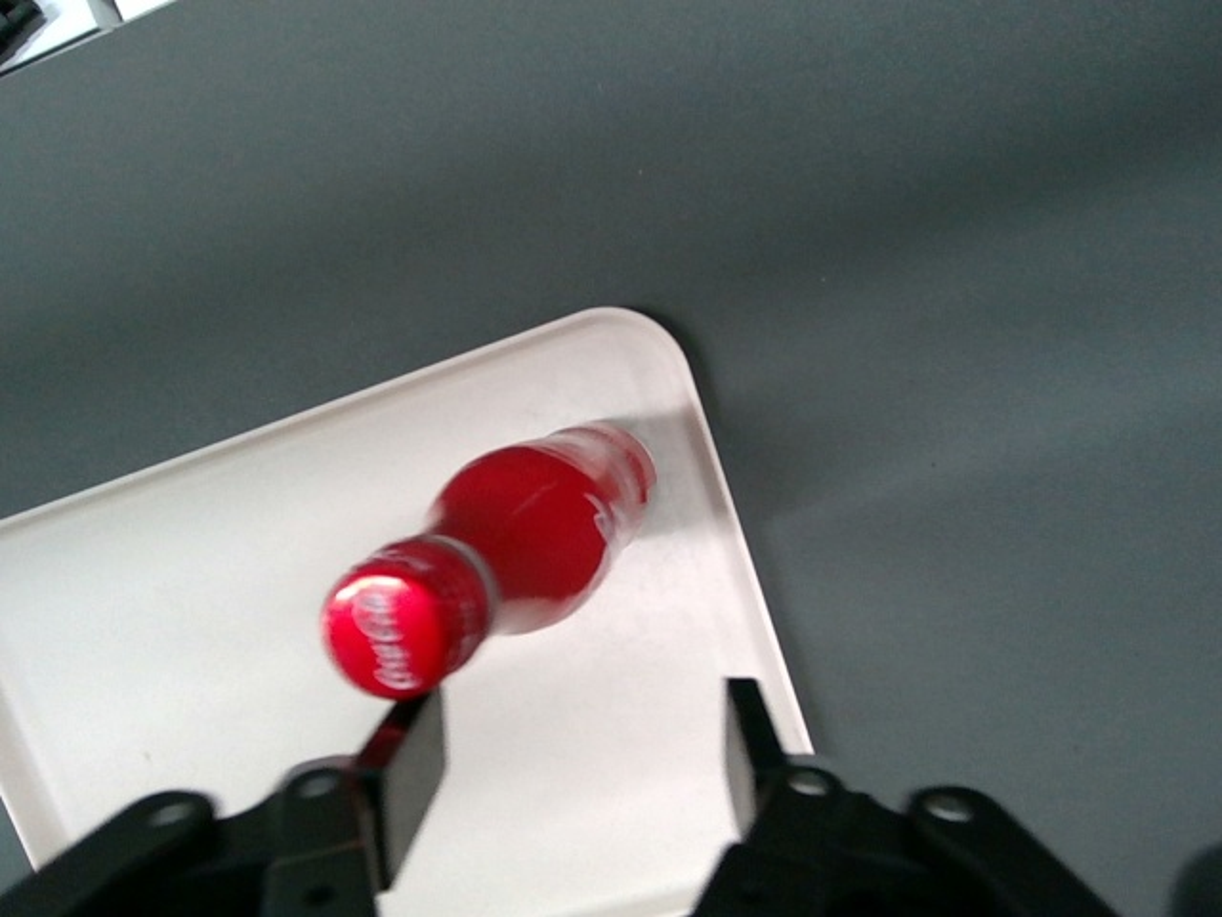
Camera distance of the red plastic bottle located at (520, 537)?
About 6.6 inches.

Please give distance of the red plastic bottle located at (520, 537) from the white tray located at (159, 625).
About 10.5 inches.

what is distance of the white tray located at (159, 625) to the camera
About 13.5 inches.

